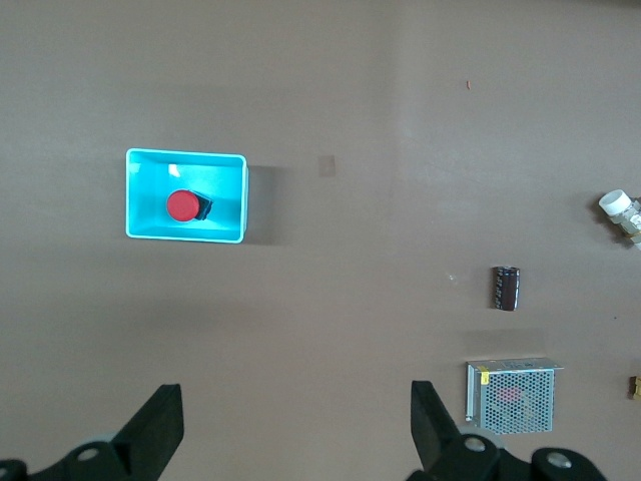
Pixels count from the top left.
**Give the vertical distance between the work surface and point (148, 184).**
0.7 inches.

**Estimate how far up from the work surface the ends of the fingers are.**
15.7 inches.

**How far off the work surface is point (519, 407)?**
1.3 inches.

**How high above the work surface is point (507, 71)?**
0.0 inches.

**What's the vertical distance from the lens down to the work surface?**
21.9 inches.

